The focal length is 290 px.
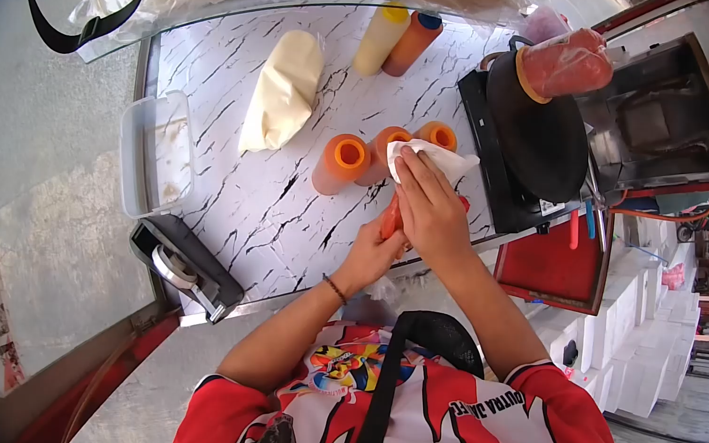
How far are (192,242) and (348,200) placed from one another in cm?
29.5

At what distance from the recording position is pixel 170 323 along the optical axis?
40.3cm

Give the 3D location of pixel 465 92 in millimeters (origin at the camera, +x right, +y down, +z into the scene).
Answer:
(239, -284, 555)

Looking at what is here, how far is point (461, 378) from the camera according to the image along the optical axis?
27.1 centimetres

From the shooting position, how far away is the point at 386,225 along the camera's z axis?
0.41 meters

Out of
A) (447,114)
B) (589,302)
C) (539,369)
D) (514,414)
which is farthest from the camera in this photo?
(589,302)

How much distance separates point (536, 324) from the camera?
193.6 cm

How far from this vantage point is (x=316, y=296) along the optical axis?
0.41 meters

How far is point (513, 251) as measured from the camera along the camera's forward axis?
1319 mm

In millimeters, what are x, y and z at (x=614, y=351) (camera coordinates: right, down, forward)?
(2251, 1134, 1557)

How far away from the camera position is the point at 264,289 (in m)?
0.48

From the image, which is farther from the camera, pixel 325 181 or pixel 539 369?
pixel 325 181

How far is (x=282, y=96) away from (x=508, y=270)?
4.435 feet

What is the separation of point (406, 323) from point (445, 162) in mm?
254

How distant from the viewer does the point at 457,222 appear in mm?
313

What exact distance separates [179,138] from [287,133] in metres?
0.21

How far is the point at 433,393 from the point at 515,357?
0.17 meters

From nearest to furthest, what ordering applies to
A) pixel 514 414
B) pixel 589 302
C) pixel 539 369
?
pixel 514 414 → pixel 539 369 → pixel 589 302

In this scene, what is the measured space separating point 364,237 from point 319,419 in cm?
26.4

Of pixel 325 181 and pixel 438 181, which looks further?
pixel 325 181

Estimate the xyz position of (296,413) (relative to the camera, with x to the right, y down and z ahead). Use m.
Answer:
(-0.061, 0.192, 0.240)

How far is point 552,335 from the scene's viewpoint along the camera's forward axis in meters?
1.68

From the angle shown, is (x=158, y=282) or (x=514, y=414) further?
(x=158, y=282)
